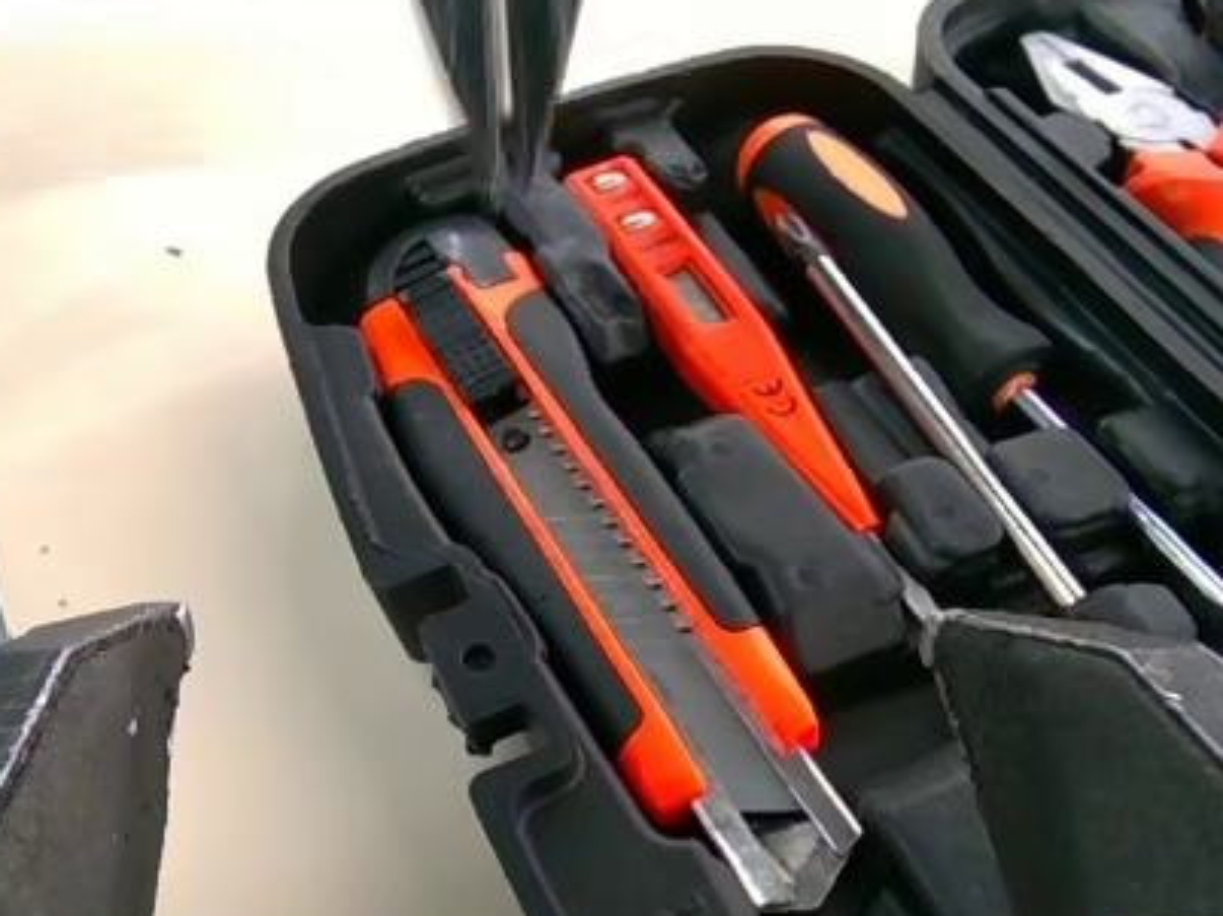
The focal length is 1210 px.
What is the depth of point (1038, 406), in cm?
20.7
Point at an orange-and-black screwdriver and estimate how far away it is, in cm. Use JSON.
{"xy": [518, 454], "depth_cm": 20.5}
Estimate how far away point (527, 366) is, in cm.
21.6
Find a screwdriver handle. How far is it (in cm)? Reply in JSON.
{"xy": [804, 171], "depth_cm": 23.7}
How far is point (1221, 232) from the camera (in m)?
0.220
